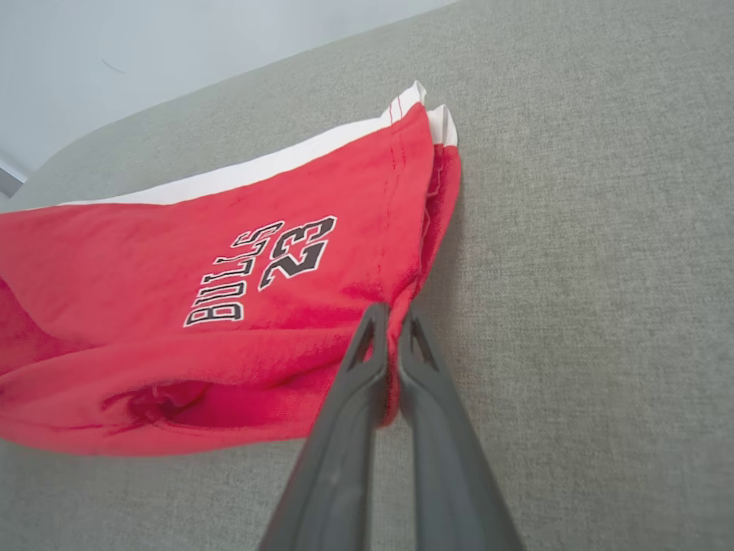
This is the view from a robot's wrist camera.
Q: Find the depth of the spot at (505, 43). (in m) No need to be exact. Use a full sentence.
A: The depth of the spot at (505, 43) is 0.21 meters.
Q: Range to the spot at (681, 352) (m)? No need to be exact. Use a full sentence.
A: The spot at (681, 352) lies at roughly 0.10 meters from the camera.
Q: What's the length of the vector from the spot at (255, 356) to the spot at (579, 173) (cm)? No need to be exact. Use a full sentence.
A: The spot at (255, 356) and the spot at (579, 173) sit about 14 centimeters from each other.
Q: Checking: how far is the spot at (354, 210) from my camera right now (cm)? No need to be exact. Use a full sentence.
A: The spot at (354, 210) is at a depth of 16 centimeters.
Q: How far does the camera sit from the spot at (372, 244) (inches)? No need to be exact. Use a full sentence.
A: The spot at (372, 244) lies at roughly 5 inches from the camera.
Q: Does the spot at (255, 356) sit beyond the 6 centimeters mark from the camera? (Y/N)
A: Y
